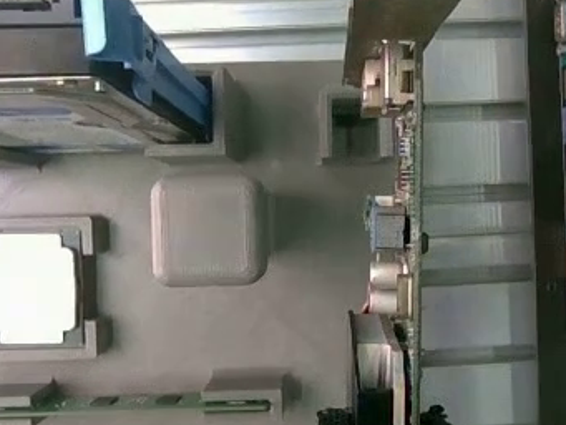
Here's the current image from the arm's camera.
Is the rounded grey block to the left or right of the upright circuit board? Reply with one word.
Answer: Left
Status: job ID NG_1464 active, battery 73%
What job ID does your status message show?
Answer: The active job ID is NG_1464.
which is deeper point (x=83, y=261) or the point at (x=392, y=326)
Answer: point (x=83, y=261)
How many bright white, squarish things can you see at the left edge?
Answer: Just one
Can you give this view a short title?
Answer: Computer parts in grey holders
